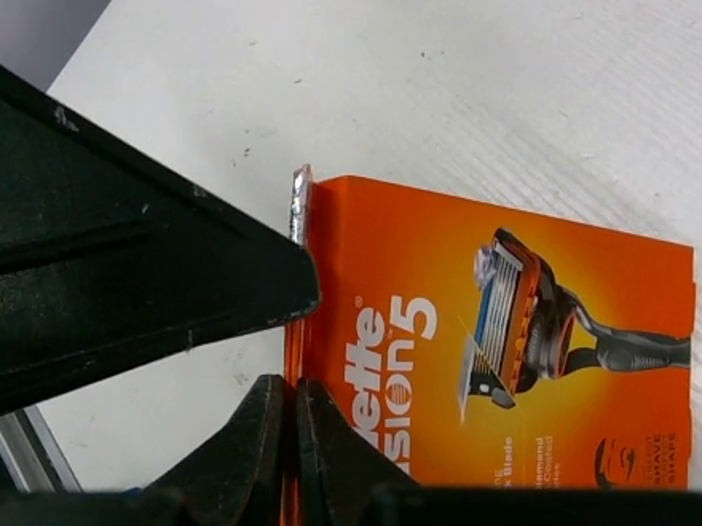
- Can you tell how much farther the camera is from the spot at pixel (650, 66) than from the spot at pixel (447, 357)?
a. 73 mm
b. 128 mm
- b. 128 mm
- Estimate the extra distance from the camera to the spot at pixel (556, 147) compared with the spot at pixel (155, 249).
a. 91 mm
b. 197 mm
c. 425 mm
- b. 197 mm
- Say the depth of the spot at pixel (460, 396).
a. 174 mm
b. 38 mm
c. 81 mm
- a. 174 mm
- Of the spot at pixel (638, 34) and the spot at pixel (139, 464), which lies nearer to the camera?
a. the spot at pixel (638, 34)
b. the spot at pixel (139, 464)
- a. the spot at pixel (638, 34)
